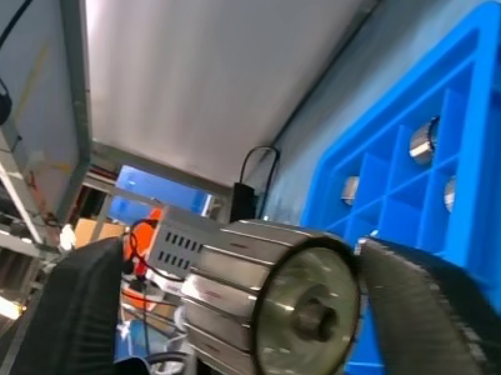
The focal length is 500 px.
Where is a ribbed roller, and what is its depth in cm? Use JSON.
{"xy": [276, 305], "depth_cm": 9.8}
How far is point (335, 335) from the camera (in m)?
0.104
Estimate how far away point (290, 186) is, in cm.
77.8
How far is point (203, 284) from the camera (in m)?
0.110
